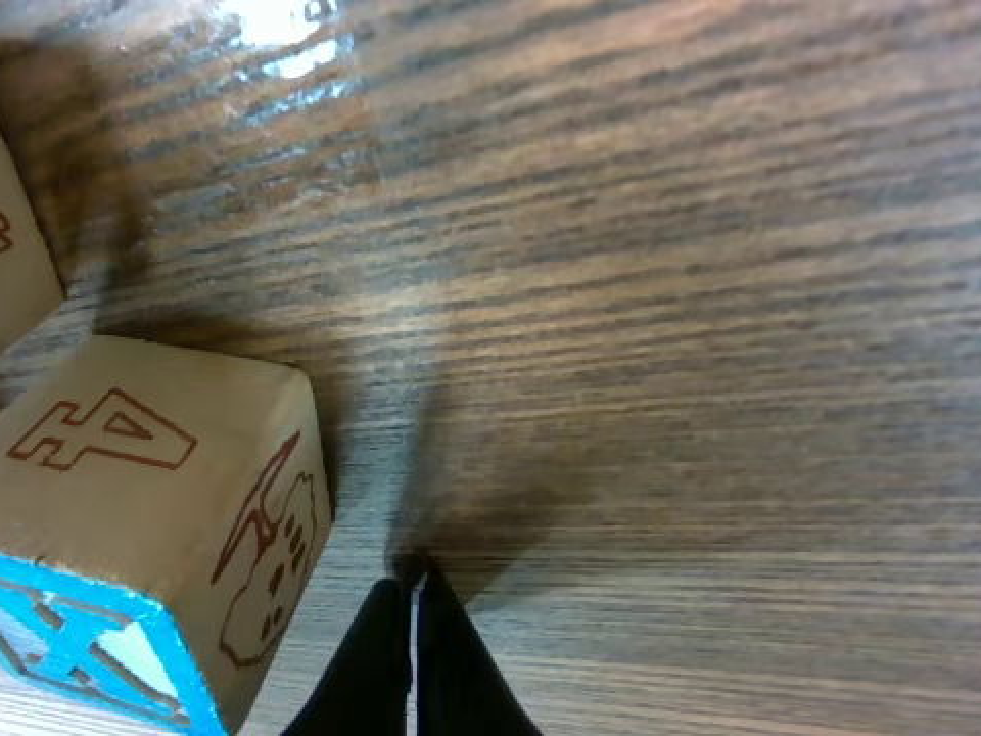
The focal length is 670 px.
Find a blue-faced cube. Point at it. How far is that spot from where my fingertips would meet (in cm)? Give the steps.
Where the fingertips would meet: at (411, 609), depth ≈ 9.5 cm
Blue-faced cube: at (113, 532), depth ≈ 5.7 cm
Forward = object depth - fingertip depth = 5.7 - 9.5 = -3.8 cm
Right of the fingertips ≈ -2.6 cm
Down from the fingertips ≈ -2.0 cm
Total distance = √(forward² + right² + down²) = √((-3.8)² + (-2.6)² + (-2.0)²) = 5.0 cm
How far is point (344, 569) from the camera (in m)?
0.098
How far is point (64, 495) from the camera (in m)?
0.059
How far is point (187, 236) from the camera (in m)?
0.068
